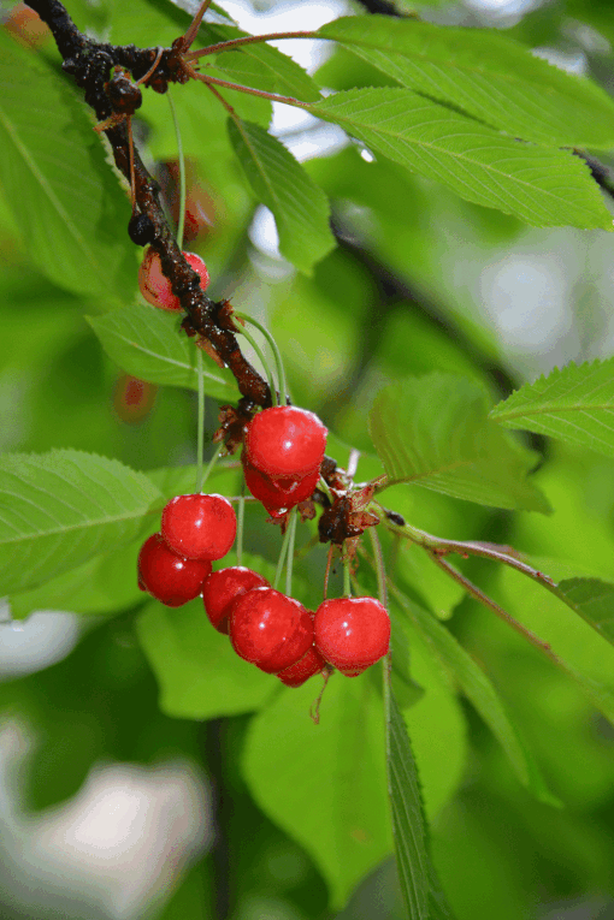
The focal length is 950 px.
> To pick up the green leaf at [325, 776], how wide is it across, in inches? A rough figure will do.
2
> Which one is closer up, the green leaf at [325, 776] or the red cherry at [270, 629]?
red cherry
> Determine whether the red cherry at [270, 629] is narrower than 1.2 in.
yep
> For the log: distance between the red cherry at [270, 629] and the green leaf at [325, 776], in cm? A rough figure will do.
14
